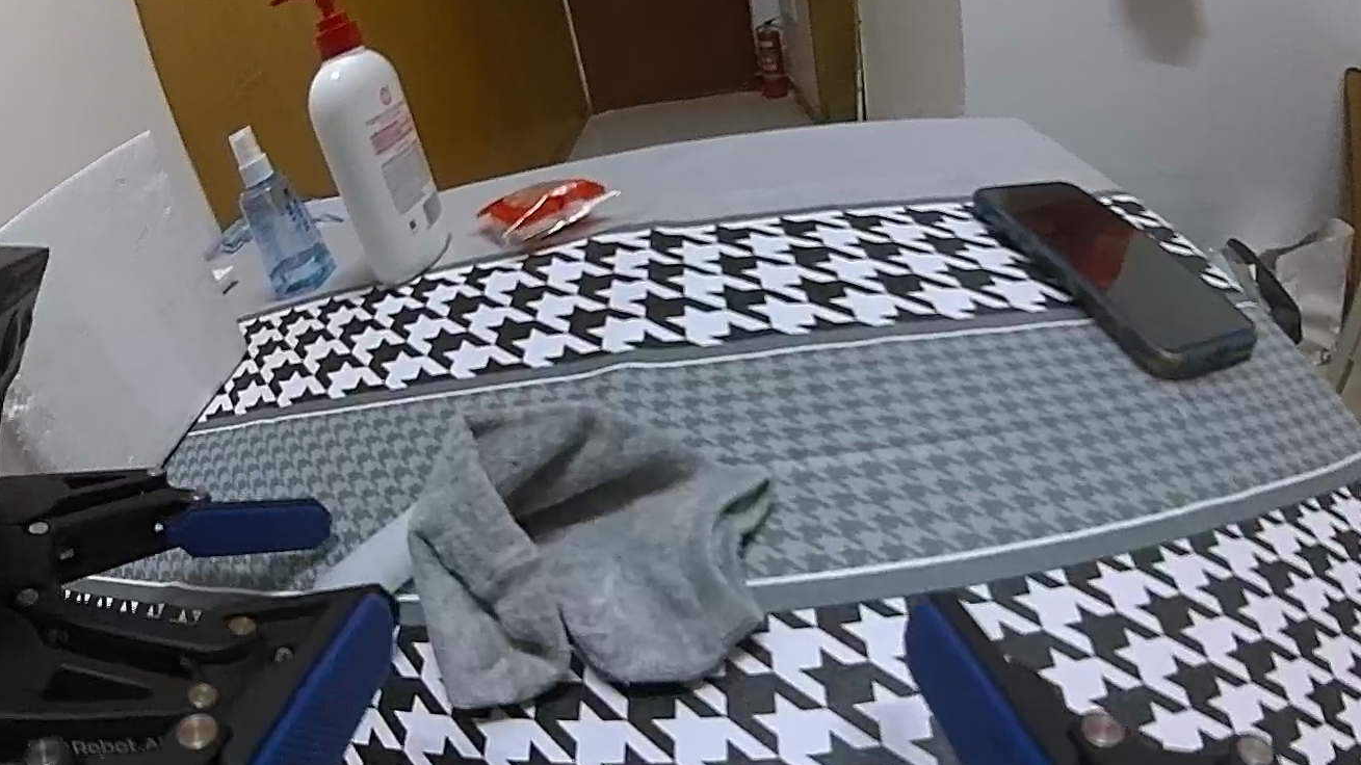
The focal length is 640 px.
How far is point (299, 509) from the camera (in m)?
0.195
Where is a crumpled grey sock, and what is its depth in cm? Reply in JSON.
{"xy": [584, 549], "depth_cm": 18.0}
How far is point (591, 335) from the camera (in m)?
0.281
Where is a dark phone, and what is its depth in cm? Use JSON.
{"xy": [1115, 273], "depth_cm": 22.5}
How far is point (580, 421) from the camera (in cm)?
17.6
